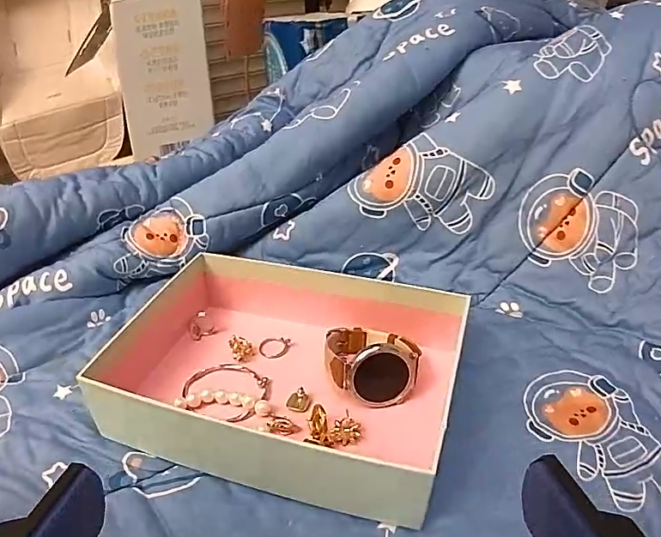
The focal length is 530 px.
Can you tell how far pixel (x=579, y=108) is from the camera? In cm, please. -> 37 centimeters.
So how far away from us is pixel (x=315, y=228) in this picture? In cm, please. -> 44 centimeters.
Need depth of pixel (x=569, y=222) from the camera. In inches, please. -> 15 inches.
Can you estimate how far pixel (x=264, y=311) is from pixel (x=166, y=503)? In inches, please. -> 7 inches.
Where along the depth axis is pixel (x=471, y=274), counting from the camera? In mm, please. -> 415 millimeters.
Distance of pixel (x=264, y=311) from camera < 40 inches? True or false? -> True.
